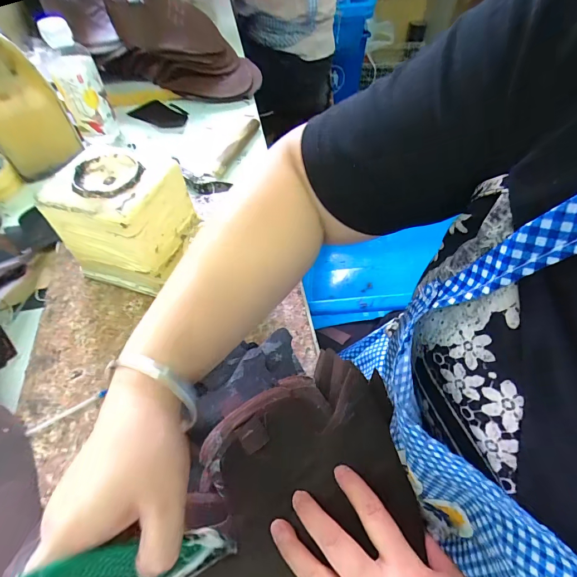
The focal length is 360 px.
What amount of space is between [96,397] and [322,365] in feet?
0.73

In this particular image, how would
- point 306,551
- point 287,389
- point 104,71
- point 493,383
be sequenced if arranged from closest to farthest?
point 493,383, point 306,551, point 287,389, point 104,71

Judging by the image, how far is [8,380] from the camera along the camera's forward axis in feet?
1.30

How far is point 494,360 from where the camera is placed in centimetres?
19.7

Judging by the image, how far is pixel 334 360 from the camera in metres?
0.35

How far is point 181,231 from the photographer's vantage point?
421 mm

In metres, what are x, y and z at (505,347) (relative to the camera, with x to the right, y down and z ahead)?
(0.115, 0.031, 0.191)

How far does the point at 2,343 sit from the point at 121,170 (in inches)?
9.78

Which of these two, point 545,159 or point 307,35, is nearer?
point 545,159

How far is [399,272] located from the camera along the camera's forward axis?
2.457ft

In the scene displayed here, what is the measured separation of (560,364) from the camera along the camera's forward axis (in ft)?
0.56

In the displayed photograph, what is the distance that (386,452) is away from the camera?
0.991 feet

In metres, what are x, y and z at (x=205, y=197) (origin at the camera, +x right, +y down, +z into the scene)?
(-0.121, -0.132, 0.530)

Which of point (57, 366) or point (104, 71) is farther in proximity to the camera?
point (104, 71)

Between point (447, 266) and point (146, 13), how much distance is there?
30.39 inches

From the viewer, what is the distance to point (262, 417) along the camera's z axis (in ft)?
0.96

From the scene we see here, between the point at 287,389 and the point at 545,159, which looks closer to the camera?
the point at 545,159

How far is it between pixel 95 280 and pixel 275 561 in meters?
0.35

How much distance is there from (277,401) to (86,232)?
258mm

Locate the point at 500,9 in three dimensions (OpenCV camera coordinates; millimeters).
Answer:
(104, -137, 178)

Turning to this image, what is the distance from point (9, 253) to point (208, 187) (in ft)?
0.94

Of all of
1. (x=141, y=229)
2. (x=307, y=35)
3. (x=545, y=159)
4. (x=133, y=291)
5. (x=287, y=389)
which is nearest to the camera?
(x=545, y=159)

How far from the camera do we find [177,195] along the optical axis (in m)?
0.39
